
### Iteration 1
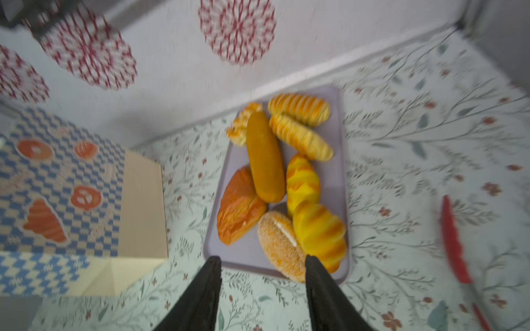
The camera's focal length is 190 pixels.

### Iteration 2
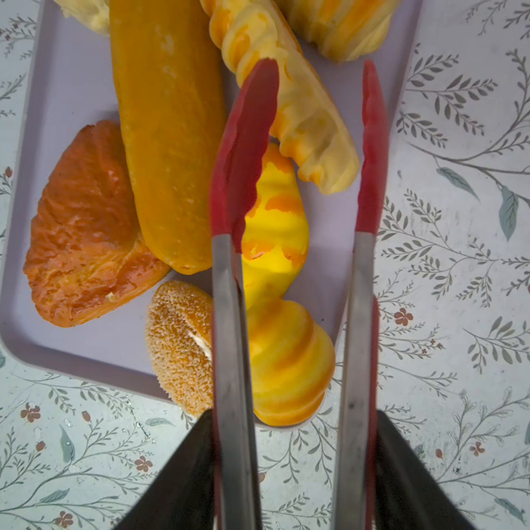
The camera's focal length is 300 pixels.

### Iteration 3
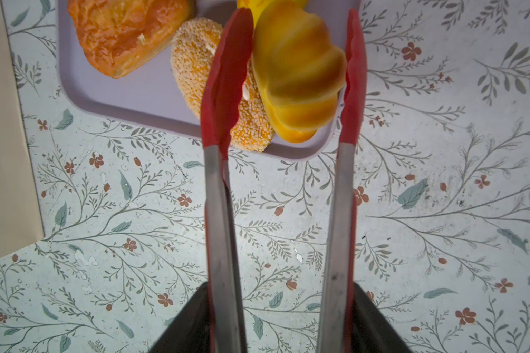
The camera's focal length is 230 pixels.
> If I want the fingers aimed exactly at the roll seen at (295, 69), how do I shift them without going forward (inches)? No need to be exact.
Right: 0 in / up: 3 in
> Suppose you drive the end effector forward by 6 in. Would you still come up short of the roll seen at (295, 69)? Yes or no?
No
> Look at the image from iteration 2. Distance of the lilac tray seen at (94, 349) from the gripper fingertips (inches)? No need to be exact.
About 9 in
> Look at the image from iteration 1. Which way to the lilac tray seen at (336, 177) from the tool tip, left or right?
Right
